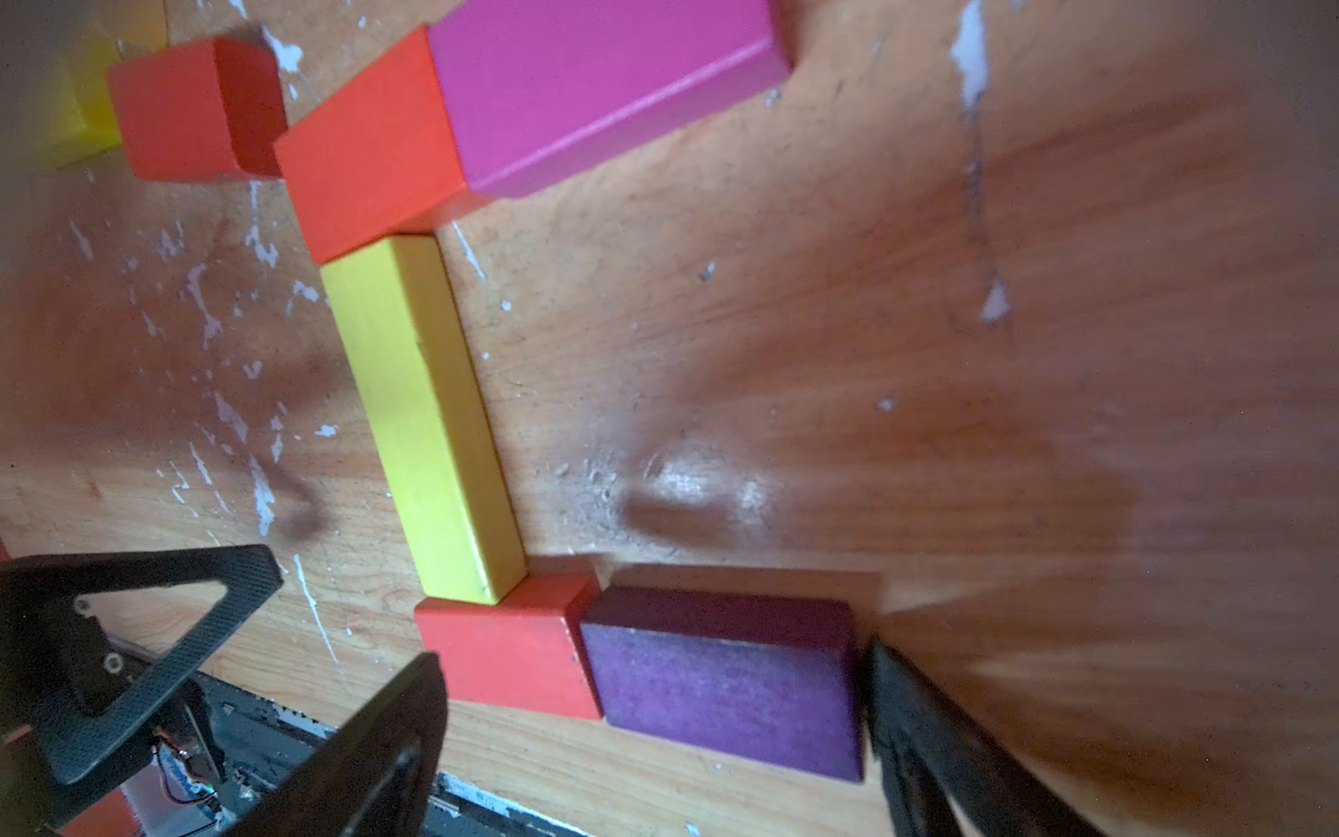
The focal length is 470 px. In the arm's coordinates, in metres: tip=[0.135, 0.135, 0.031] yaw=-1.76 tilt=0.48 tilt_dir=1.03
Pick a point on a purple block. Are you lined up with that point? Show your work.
Purple block: at (722, 672)
Where the gripper would land: (674, 651)
Offset right in the picture: about 0.011 m
Offset up in the picture: about -0.001 m
Picture right, in the arm's axes = (cos(yaw), sin(yaw)) = (cos(-1.76), sin(-1.76)) = (-0.188, -0.982)
Picture up, in the arm's axes = (-sin(yaw), cos(yaw)) = (0.982, -0.188)
Move = offset right * picture right + offset up * picture up = 0.011 * (-0.188, -0.982) + (-0.001) * (0.982, -0.188) = (-0.003, -0.011) m
Goal = tip + move = (0.135, 0.135) + (-0.003, -0.011) = (0.132, 0.124) m
Distance to move = sqrt((-0.003)^2 + (-0.011)^2) = 0.011 m
Lined up (within 0.02 m)? 0.011 < 0.02, so yes
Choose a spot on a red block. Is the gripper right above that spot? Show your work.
Red block: at (509, 649)
Where the gripper would land: (674, 651)
Offset right in the picture: about -0.046 m
Offset up in the picture: about -0.016 m
Picture right, in the arm's axes = (cos(yaw), sin(yaw)) = (cos(-1.76), sin(-1.76)) = (-0.188, -0.982)
Picture up, in the arm's axes = (-sin(yaw), cos(yaw)) = (0.982, -0.188)
Move = offset right * picture right + offset up * picture up = -0.046 * (-0.188, -0.982) + (-0.016) * (0.982, -0.188) = (-0.007, 0.048) m
Goal = tip + move = (0.135, 0.135) + (-0.007, 0.048) = (0.128, 0.183) m
Distance to move = sqrt((-0.007)^2 + 0.048^2) = 0.049 m
Lined up (within 0.02 m)? 0.049 >= 0.02, so no
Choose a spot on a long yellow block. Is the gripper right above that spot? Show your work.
Long yellow block: at (388, 286)
Where the gripper would land: (674, 651)
Offset right in the picture: about -0.074 m
Offset up in the picture: about 0.069 m
Picture right, in the arm's axes = (cos(yaw), sin(yaw)) = (cos(-1.76), sin(-1.76)) = (-0.188, -0.982)
Picture up, in the arm's axes = (-sin(yaw), cos(yaw)) = (0.982, -0.188)
Move = offset right * picture right + offset up * picture up = -0.074 * (-0.188, -0.982) + 0.069 * (0.982, -0.188) = (0.082, 0.060) m
Goal = tip + move = (0.135, 0.135) + (0.082, 0.060) = (0.217, 0.195) m
Distance to move = sqrt(0.082^2 + 0.060^2) = 0.102 m
Lined up (within 0.02 m)? 0.102 >= 0.02, so no
